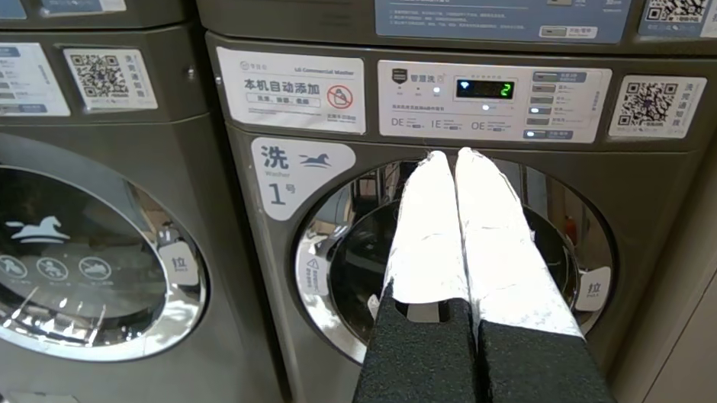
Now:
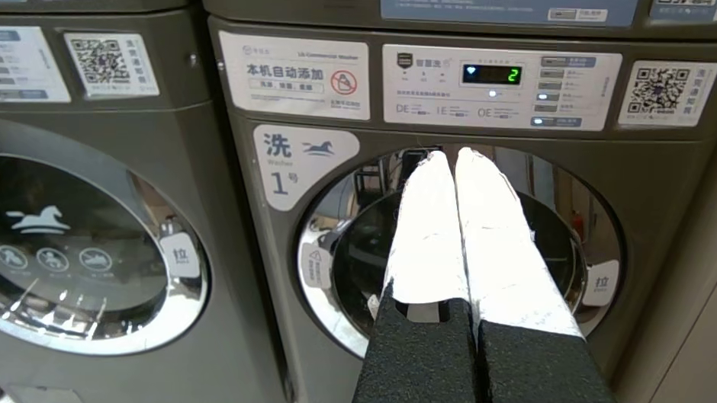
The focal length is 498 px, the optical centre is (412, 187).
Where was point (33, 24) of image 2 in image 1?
[32, 41]
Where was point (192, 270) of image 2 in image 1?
[191, 278]
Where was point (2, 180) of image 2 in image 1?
[1, 192]
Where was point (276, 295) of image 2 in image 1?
[274, 300]
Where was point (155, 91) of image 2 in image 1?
[154, 105]
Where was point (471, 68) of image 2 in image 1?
[465, 83]
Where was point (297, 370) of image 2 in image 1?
[295, 374]
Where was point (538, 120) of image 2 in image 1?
[531, 133]
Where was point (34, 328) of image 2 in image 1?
[35, 336]
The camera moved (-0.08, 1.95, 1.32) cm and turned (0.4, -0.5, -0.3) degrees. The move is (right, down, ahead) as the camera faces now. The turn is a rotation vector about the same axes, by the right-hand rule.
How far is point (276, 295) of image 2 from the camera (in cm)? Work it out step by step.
Same point in image 1: (274, 300)
Lens distortion: small
Corrected for the turn = (274, 300) rotated by (-0.4, 0.5, 0.3) degrees = (278, 303)
Shift in y = 303 - 295 = 8 px, too small to triangulate
Depth by eye ≈ 91.2 cm
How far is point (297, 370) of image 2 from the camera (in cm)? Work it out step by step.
Same point in image 1: (295, 374)
Lens distortion: small
Corrected for the turn = (295, 374) rotated by (-0.4, 0.5, 0.3) degrees = (298, 377)
Shift in y = 377 - 370 = 7 px, too small to triangulate
Depth by eye ≈ 104.0 cm
